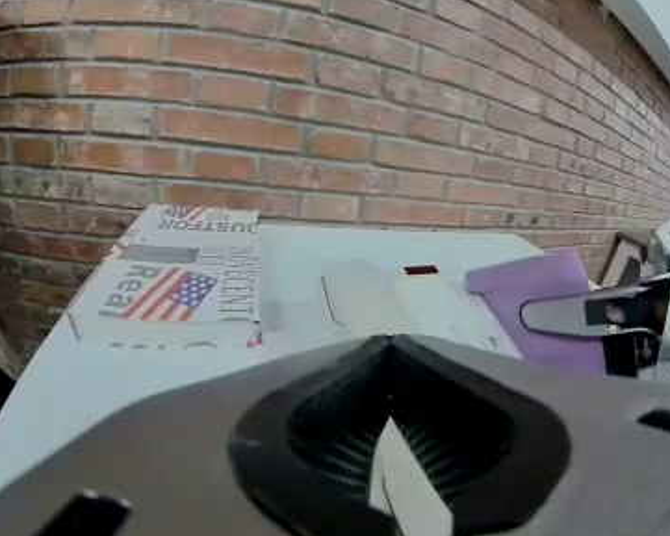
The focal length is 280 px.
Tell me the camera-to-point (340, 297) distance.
Roughly 0.218 metres.
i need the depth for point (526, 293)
Somewhere near 0.213 metres.
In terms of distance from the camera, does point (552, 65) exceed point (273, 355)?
yes
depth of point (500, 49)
Somewhere near 0.395 metres.
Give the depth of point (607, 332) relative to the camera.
Looks like 0.149 metres.
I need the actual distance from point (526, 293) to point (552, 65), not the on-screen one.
Best guess: 0.639 metres.
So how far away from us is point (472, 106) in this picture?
Maybe 0.456 metres.
